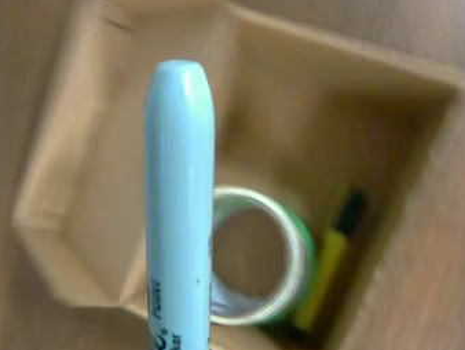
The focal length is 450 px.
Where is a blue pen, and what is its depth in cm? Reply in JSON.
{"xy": [180, 137], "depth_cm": 6.7}
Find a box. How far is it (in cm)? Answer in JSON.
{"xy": [333, 106], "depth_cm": 33.2}
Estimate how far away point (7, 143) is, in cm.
41.1
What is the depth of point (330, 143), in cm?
33.6
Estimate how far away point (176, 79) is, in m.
0.066
